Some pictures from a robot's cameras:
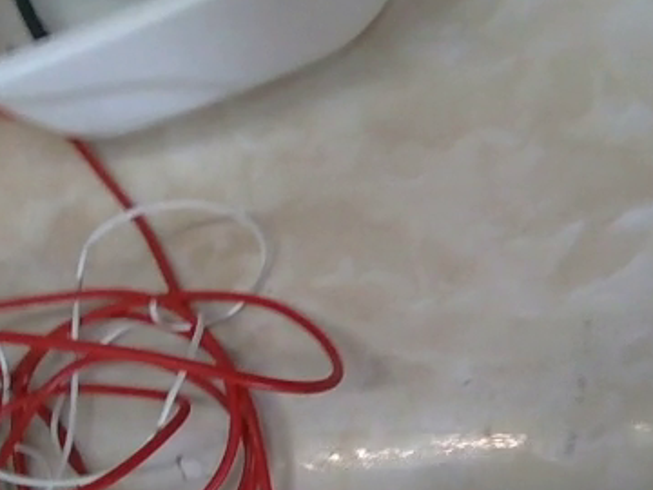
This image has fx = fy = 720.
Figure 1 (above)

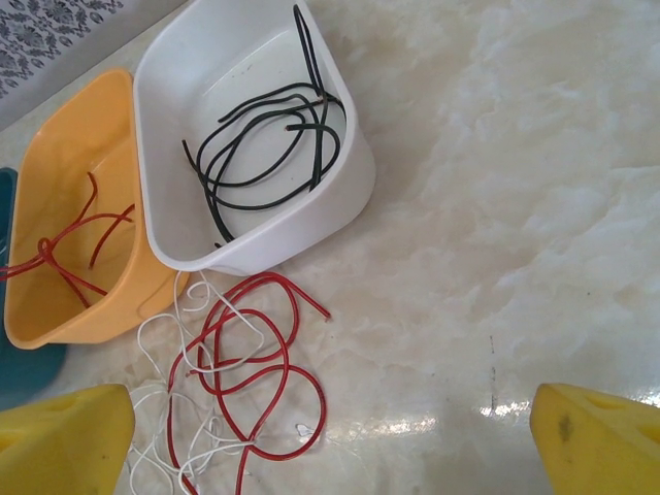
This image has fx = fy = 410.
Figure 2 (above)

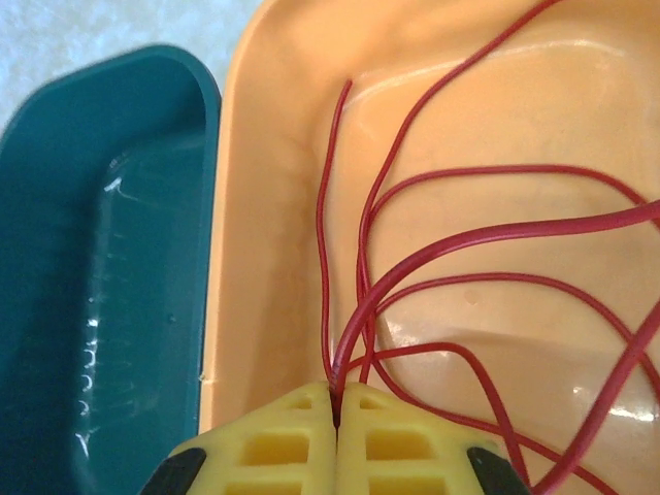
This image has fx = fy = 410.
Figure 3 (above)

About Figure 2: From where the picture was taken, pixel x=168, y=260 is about 257mm away.
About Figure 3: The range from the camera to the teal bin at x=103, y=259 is 264mm.
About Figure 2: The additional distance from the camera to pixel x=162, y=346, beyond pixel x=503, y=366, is 118mm.
